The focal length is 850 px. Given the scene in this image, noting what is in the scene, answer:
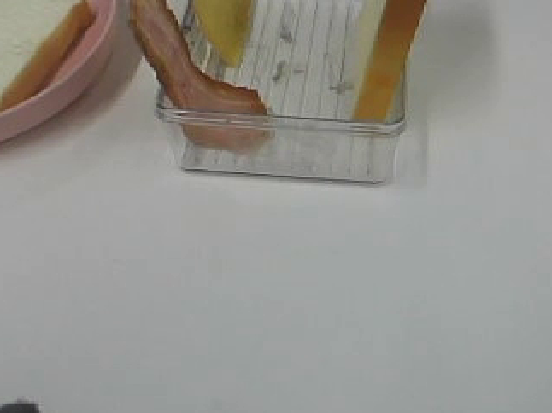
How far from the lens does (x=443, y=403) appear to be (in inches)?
15.26

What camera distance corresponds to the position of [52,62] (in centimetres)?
53.4

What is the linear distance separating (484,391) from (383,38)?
0.620ft

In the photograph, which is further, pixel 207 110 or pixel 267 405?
pixel 207 110

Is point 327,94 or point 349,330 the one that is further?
point 327,94

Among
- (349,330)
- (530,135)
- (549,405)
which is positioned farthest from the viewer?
(530,135)

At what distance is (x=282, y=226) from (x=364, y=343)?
0.086 meters

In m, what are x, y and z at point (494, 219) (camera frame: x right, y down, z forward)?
(0.119, 0.007, 0.460)

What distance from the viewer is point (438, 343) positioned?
0.408 meters

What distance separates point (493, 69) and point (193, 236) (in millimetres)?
226

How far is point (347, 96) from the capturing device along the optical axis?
0.528m

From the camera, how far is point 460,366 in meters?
0.400

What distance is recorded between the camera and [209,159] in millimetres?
481

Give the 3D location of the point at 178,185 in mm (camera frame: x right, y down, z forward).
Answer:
(-55, -12, 483)

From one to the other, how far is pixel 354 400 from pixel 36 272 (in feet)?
0.581

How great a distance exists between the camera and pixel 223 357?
407 millimetres

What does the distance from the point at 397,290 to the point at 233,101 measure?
0.136 meters

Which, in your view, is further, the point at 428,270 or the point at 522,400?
the point at 428,270

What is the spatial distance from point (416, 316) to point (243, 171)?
0.431 feet

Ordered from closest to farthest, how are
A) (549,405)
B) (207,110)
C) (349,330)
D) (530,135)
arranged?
(549,405), (349,330), (207,110), (530,135)

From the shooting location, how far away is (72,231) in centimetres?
46.3

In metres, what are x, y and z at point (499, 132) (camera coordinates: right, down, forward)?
(0.133, -0.044, 0.504)

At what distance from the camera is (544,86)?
53.0cm
